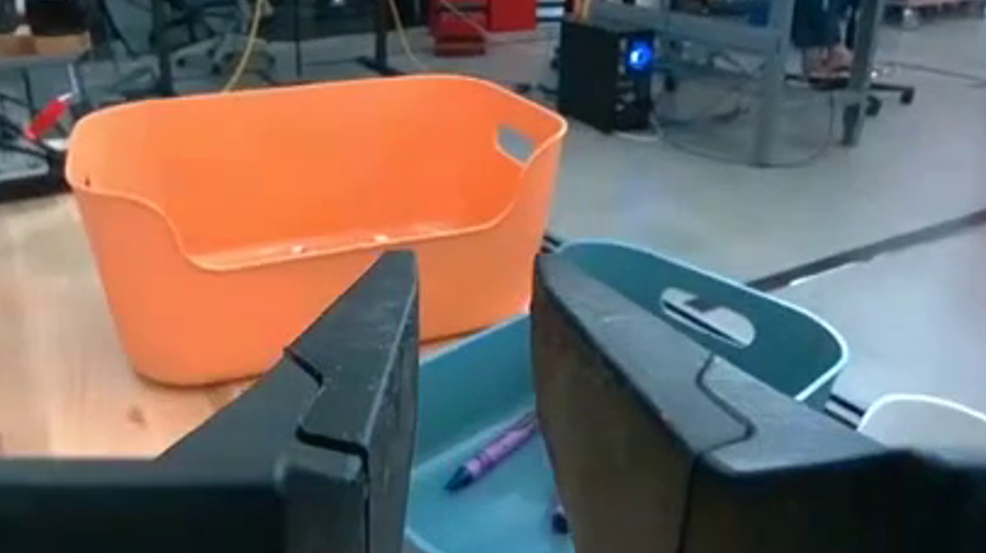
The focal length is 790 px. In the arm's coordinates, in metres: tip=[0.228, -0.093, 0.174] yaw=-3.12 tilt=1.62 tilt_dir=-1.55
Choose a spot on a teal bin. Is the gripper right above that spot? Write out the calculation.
Teal bin: pixel (790, 354)
Where the gripper would land: below the image
Gap right in the image ≈ 0.141 m
Gap up in the image ≈ 0.182 m
Image right, in the arm's axes = (cos(yaw), sin(yaw)) = (cos(-3.12), sin(-3.12)) = (-1.000, -0.022)
Image up, in the arm's axes = (-sin(yaw), cos(yaw)) = (0.022, -1.000)
Move = gap right × image right + gap up × image up = 0.141 × (-1.000, -0.022) + 0.182 × (0.022, -1.000) = (-0.137, -0.185) m
Goal = tip + move = (0.228, -0.093) + (-0.137, -0.185) = (0.091, -0.278) m
Length of the move = √((-0.137)² + (-0.185)²) = 0.230 m
Lined up (within 0.02 m)? 0.230 ≥ 0.02, so no
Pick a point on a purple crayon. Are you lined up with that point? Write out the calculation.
Purple crayon: pixel (463, 481)
Where the gripper would land: below the image
Gap right in the image ≈ 0.009 m
Gap up in the image ≈ 0.168 m
Image right, in the arm's axes = (cos(yaw), sin(yaw)) = (cos(-3.12), sin(-3.12)) = (-1.000, -0.022)
Image up, in the arm's axes = (-sin(yaw), cos(yaw)) = (0.022, -1.000)
Move = gap right × image right + gap up × image up = 0.009 × (-1.000, -0.022) + 0.168 × (0.022, -1.000) = (-0.005, -0.168) m
Goal = tip + move = (0.228, -0.093) + (-0.005, -0.168) = (0.223, -0.261) m
Length of the move = √((-0.005)² + (-0.168)²) = 0.168 m
Lined up (within 0.02 m)? 0.168 ≥ 0.02, so no
